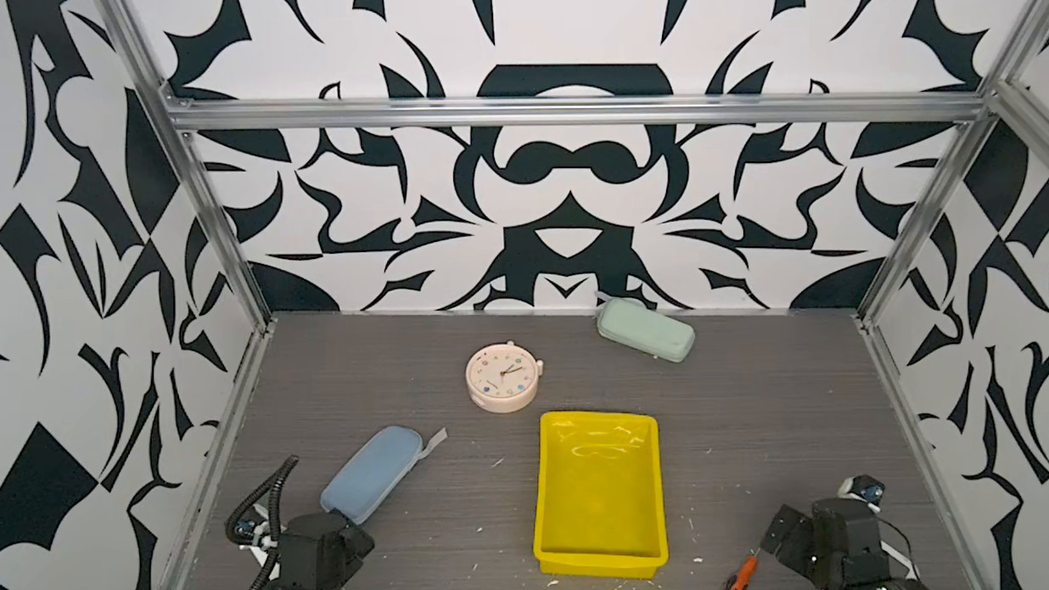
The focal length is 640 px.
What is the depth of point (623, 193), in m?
1.09
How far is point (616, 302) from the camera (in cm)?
121.9
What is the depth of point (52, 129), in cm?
75.2
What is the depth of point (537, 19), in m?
0.88
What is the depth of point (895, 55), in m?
0.91
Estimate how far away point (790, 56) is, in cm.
91.3
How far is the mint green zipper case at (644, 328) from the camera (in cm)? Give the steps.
True size ≈ 19.6 cm
Endpoints: (597, 308), (692, 348)
Apparent size = √((692 − 597)² + (348 − 308)²) = 103 px
Distance = focal length × true size / apparent size = 640 × 19.6 / 103 = 121.8 cm
